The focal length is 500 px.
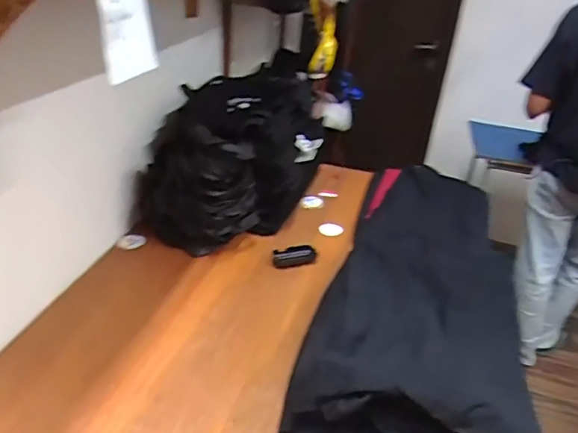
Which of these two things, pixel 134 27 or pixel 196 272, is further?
pixel 196 272

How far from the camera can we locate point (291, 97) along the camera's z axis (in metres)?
1.41

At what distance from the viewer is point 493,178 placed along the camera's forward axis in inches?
77.84

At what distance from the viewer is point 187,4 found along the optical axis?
1.30 meters

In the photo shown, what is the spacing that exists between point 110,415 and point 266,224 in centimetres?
58.9

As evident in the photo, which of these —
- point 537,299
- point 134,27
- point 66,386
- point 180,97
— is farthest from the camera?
point 537,299

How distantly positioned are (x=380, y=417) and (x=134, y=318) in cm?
51.8

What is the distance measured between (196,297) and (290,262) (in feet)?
0.81

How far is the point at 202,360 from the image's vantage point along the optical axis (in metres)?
0.92

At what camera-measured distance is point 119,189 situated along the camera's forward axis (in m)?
1.18

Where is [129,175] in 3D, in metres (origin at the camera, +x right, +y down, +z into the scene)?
(-0.386, -0.098, 1.209)

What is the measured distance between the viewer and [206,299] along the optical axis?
3.370 feet

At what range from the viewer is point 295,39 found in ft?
7.09

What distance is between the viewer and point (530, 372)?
2.03m

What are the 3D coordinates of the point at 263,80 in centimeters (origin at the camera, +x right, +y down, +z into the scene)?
(-7.1, -38.5, 141.1)

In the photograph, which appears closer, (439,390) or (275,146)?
(439,390)

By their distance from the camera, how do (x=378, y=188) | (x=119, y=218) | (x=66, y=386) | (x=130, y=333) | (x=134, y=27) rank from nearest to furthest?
(x=134, y=27) → (x=66, y=386) → (x=130, y=333) → (x=119, y=218) → (x=378, y=188)

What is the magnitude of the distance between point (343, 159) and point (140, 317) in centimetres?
183.1

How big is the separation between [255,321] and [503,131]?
1.62 meters

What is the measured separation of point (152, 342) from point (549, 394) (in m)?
1.68

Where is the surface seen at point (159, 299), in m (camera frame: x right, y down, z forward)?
(-0.263, 0.169, 1.013)

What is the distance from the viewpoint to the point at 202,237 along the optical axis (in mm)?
1170

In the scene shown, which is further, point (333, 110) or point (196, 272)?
point (333, 110)
